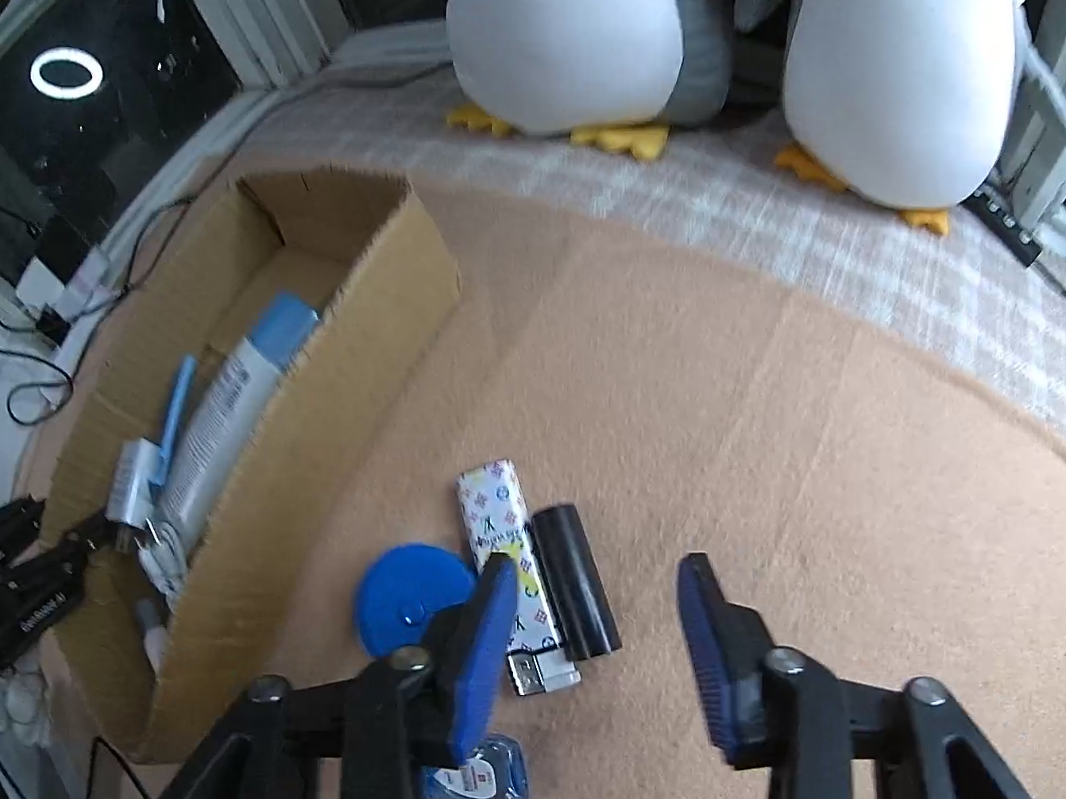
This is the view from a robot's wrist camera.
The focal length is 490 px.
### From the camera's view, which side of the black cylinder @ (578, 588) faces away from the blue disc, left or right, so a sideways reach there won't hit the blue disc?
Right.

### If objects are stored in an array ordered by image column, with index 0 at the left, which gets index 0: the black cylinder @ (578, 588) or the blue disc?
The blue disc.

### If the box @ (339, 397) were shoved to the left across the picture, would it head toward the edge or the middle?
The edge.

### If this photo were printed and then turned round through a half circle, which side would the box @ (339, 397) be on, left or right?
Right.

